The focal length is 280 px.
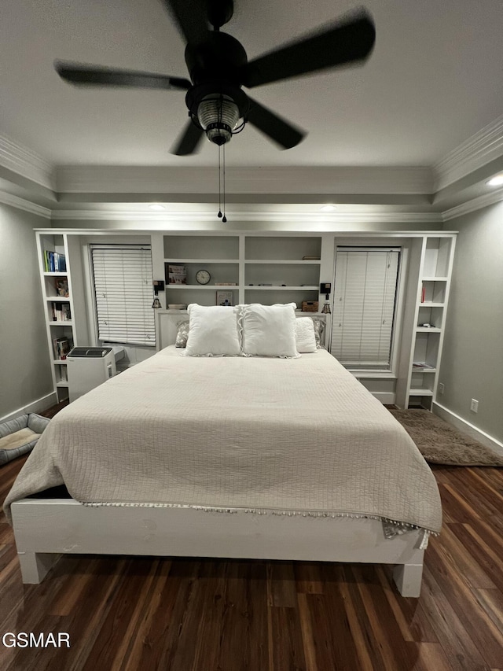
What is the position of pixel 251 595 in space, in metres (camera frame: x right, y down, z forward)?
(0.00, 1.16, 1.25)

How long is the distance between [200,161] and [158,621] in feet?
10.4

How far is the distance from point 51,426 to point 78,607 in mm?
774

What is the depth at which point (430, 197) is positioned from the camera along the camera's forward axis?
9.16ft

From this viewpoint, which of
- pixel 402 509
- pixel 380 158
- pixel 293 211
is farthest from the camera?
pixel 293 211

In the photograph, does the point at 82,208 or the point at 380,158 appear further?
the point at 82,208

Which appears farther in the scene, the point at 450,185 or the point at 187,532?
the point at 450,185

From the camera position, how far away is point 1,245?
2.65 m

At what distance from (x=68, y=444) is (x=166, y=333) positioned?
2.09 metres

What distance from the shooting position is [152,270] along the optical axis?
3.37m

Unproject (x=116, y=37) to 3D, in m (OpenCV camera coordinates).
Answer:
(-0.63, -1.40, 1.31)

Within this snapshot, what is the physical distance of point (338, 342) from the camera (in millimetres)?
3475

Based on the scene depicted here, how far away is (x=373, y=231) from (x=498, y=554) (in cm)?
266

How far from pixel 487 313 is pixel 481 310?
78mm

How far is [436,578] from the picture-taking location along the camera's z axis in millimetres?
1349

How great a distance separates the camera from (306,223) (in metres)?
3.21

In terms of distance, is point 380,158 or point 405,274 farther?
point 405,274

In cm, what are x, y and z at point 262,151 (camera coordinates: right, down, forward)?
(9, -157, 238)

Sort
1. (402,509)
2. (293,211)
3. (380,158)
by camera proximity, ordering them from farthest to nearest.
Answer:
(293,211) > (380,158) > (402,509)

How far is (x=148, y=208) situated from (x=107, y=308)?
1.34 meters

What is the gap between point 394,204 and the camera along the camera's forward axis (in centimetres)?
283

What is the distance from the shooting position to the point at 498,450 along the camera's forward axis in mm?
2363

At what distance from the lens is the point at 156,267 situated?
3.19 meters
